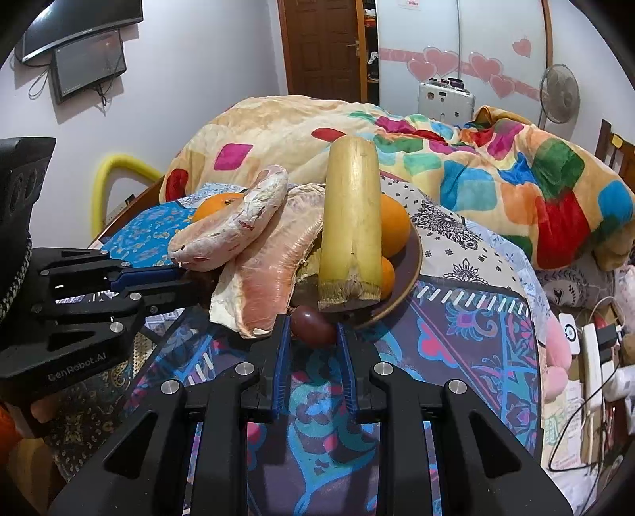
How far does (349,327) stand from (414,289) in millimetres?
94

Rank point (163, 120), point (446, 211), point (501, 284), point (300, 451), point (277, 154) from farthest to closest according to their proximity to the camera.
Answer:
point (163, 120) → point (277, 154) → point (446, 211) → point (501, 284) → point (300, 451)

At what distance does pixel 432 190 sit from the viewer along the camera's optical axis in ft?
1.223

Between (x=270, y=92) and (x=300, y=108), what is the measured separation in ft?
6.287

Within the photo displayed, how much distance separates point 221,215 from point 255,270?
0.041 metres

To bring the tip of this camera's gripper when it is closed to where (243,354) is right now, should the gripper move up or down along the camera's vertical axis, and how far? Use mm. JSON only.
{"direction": "down", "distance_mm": 23}

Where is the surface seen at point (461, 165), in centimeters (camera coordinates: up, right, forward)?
(19.7, 30.5, 39.8)

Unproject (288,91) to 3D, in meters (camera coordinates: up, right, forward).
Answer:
(1.875, -0.232, 2.199)

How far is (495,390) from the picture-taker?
0.348ft

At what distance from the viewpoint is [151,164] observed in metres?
1.114

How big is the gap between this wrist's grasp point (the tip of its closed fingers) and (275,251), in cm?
5.2

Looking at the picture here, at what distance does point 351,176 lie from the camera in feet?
0.434

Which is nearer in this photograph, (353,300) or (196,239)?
(353,300)

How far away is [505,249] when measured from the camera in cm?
31.0

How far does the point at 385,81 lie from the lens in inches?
55.70

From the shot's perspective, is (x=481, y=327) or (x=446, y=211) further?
(x=446, y=211)

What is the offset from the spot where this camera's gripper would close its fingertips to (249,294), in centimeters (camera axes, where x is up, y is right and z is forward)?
(1.9, -3.6, 0.8)

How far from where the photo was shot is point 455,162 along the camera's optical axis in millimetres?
394

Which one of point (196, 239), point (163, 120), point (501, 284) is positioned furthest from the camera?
point (163, 120)

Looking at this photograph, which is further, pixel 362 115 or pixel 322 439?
pixel 362 115

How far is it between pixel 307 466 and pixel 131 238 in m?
0.331

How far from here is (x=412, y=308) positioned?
0.536ft

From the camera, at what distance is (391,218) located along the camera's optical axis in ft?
0.535

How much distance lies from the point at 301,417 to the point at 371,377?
70mm

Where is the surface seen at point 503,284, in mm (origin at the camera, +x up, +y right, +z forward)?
(-18, 163, 159)

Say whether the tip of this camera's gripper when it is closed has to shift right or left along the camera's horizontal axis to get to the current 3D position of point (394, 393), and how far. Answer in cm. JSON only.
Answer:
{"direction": "right", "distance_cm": 2.4}
